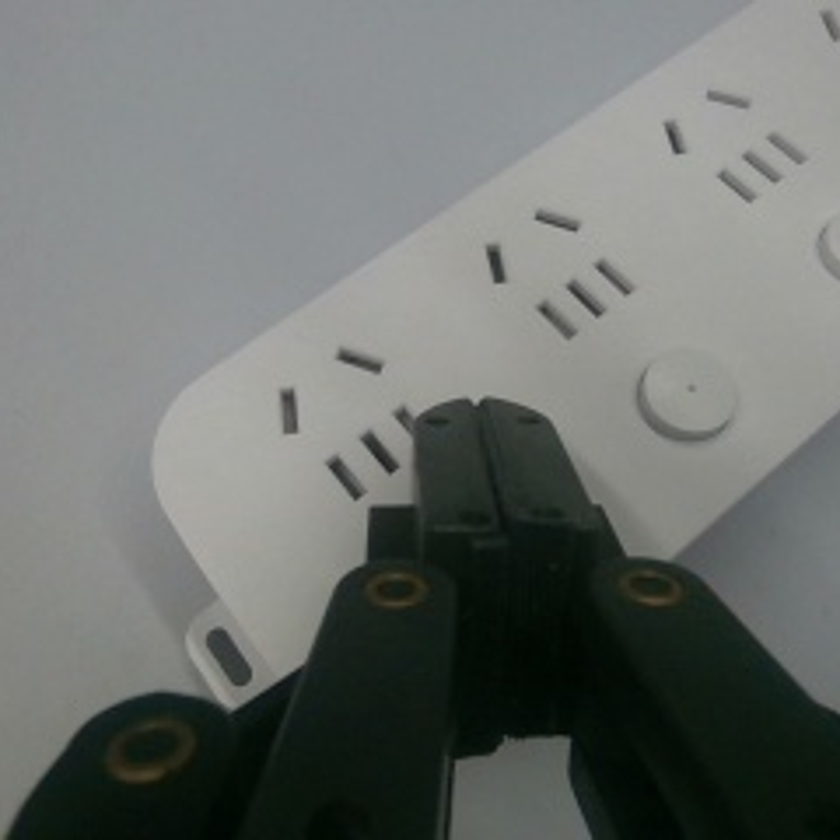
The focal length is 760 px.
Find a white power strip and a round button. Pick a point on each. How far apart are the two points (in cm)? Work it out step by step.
White power strip: pixel (694, 271), depth ≈ 12.4 cm
Round button: pixel (687, 390), depth ≈ 11.5 cm
Offset across the image ≈ 2.0 cm
Depth offset = 12.4 − 11.5 = 0.9 cm
Distance = √(offset across the image² + depth offset²) = √(2.0² + 0.9²) = 2.2 cm
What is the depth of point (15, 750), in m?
0.129
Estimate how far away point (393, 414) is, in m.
0.116
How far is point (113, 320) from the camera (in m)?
0.161
